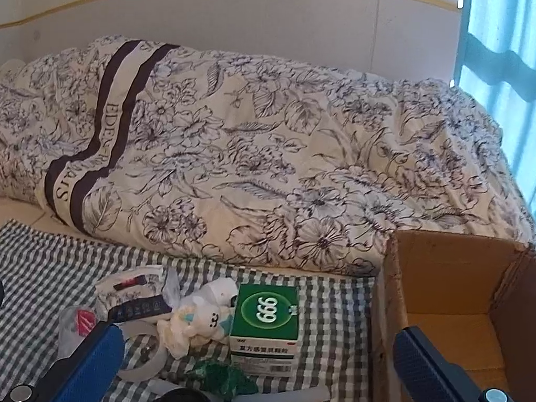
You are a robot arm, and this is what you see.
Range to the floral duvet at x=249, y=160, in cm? 64.3
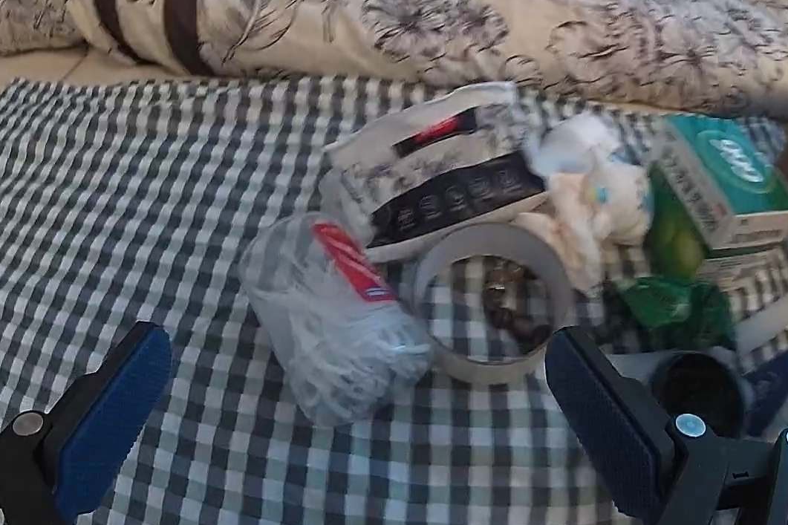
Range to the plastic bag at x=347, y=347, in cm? 18.3
